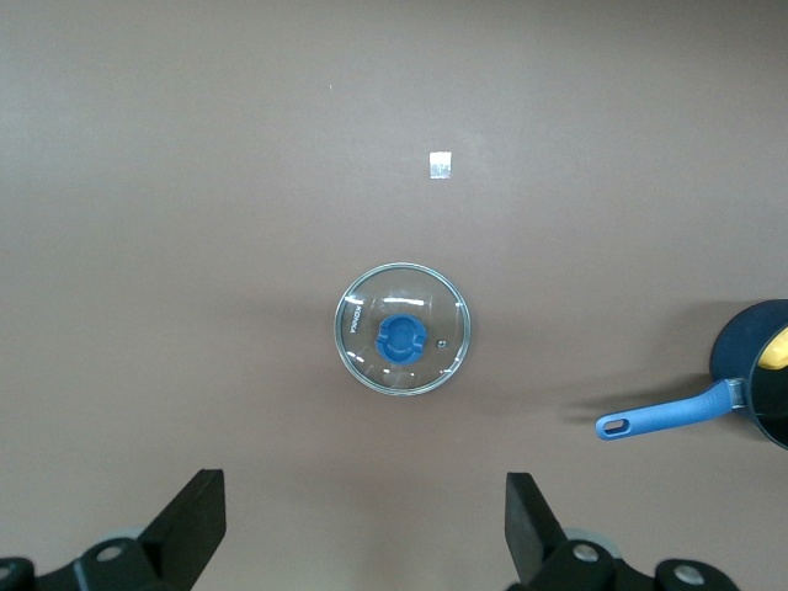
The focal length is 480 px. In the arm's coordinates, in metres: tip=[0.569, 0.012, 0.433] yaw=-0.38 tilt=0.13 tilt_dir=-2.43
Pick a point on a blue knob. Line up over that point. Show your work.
Blue knob: at (400, 341)
Going straight down, the gripper lands at: (409, 280)
Error right in the image ≈ -0.010 m
Error up in the image ≈ -0.066 m
Image right, in the arm's axes = (cos(yaw), sin(yaw)) = (cos(-0.38), sin(-0.38)) = (0.929, -0.371)
Image up, in the arm's axes = (-sin(yaw), cos(yaw)) = (0.371, 0.929)
Move = error right × image right + error up × image up = -0.010 × (0.929, -0.371) + (-0.066) × (0.371, 0.929) = (-0.034, -0.058) m
New position = tip + move = (0.569, 0.012) + (-0.034, -0.058) = (0.535, -0.046) m
Length of the move = √((-0.034)² + (-0.058)²) = 0.067 m
Lined up already (within 0.02 m)? 0.067 ≥ 0.02, so no
